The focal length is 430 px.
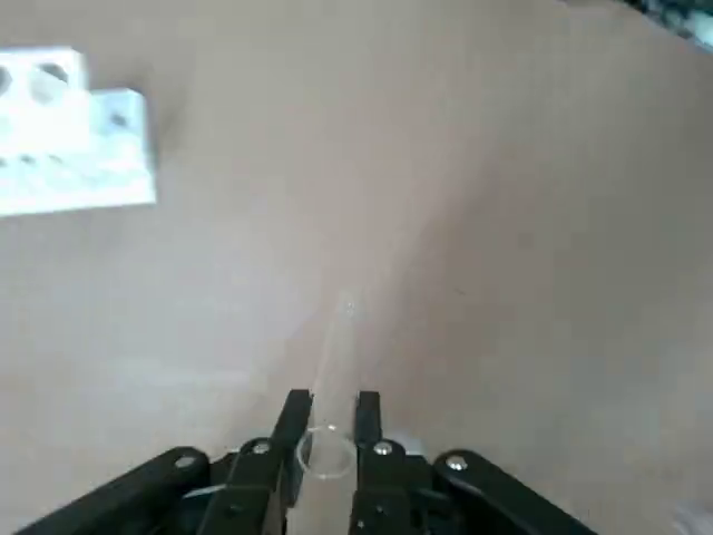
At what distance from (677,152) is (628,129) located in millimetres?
50

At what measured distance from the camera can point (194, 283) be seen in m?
0.410

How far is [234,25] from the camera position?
0.389 meters

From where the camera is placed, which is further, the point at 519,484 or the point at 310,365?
the point at 310,365

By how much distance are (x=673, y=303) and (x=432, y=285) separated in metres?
0.230

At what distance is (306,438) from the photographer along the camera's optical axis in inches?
4.98

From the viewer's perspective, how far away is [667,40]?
38.5 centimetres

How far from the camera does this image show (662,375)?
1.354 ft

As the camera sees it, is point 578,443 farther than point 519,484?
Yes

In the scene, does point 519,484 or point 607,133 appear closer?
point 519,484

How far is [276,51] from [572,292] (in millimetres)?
353

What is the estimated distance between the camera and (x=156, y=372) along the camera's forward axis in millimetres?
418

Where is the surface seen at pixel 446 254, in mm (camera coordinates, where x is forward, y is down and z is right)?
(405, -18, 82)

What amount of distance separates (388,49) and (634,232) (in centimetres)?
28.4

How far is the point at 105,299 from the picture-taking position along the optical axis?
412mm

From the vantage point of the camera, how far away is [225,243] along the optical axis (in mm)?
407

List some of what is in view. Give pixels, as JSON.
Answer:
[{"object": "test tube", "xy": [335, 362]}]

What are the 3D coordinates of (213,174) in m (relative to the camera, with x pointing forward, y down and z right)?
(0.401, -0.092, -0.135)
